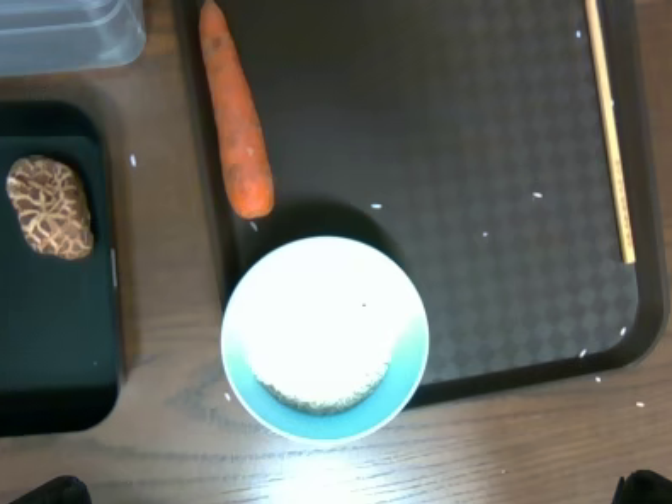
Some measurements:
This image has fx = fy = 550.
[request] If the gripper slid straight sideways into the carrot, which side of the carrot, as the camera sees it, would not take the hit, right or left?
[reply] left
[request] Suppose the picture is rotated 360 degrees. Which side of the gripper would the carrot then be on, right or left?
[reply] left
